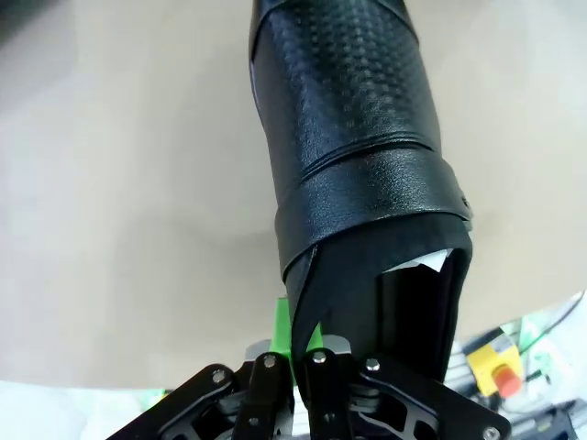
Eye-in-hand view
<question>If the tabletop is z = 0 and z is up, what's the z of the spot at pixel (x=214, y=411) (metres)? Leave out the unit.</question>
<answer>0.161</answer>
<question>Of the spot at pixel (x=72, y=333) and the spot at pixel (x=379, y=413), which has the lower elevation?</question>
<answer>spot at pixel (x=72, y=333)</answer>
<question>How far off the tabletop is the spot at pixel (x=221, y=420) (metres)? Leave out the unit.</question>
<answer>0.160</answer>
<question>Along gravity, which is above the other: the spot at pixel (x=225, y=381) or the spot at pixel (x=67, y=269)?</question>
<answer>spot at pixel (x=225, y=381)</answer>
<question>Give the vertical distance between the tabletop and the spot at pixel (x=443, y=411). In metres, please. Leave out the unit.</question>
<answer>0.175</answer>
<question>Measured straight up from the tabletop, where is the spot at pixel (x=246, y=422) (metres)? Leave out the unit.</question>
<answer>0.173</answer>
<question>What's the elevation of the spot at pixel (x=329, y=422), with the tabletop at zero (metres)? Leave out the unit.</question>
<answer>0.174</answer>
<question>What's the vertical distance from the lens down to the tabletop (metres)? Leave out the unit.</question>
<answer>0.229</answer>
